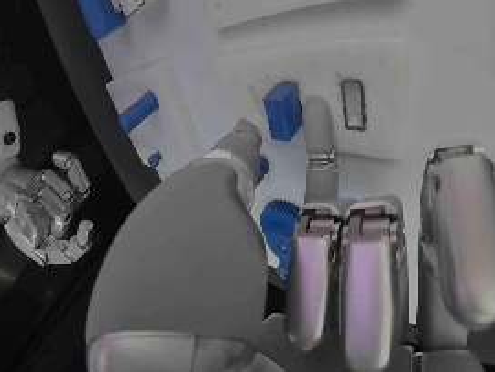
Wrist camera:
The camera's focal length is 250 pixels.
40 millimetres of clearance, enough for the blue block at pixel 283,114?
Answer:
yes
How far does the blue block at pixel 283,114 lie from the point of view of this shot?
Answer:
around 121 millimetres
